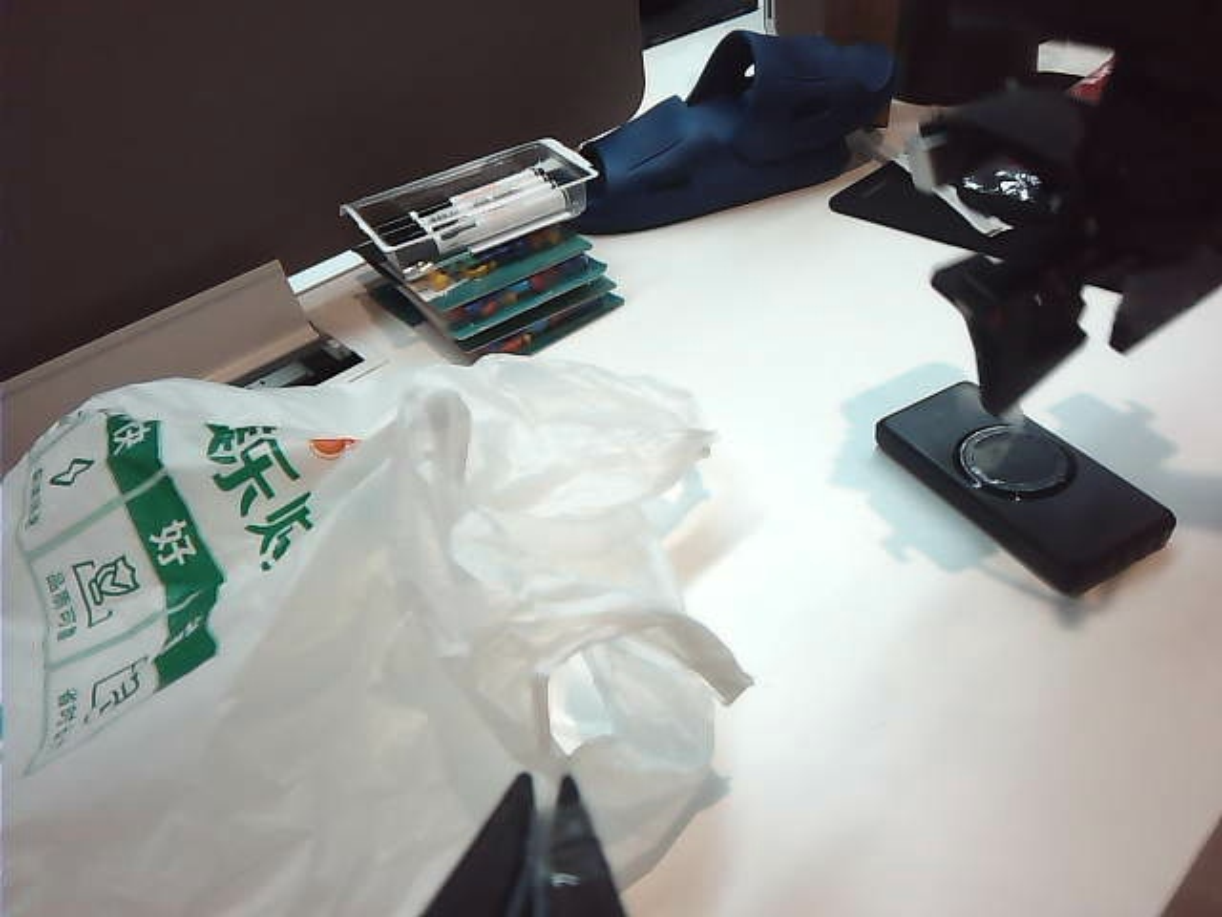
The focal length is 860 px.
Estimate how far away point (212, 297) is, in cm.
63.7
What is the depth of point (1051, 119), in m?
0.37
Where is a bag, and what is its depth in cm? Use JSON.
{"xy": [308, 616], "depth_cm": 27.6}
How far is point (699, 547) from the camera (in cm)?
45.8
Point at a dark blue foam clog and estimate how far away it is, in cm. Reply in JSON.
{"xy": [760, 125], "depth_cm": 71.6}
